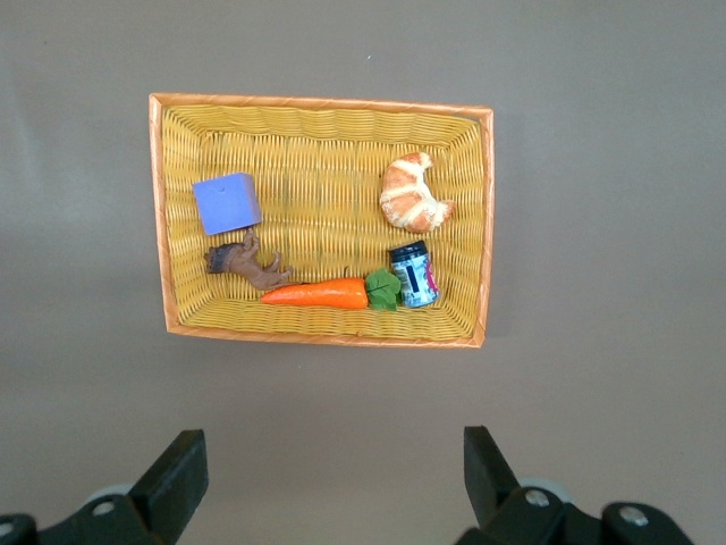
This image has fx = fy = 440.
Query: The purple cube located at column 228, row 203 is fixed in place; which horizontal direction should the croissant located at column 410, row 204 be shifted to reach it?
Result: left
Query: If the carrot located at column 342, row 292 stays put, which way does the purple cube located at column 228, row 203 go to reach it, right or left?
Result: right
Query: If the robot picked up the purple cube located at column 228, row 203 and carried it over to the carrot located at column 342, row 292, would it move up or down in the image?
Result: down
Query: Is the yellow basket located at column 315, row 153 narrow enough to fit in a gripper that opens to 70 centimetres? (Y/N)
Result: Y
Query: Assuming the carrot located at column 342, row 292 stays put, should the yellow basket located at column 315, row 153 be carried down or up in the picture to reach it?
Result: down
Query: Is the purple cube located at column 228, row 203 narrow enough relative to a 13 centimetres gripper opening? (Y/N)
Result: Y
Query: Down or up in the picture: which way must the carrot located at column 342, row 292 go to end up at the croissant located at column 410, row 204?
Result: up
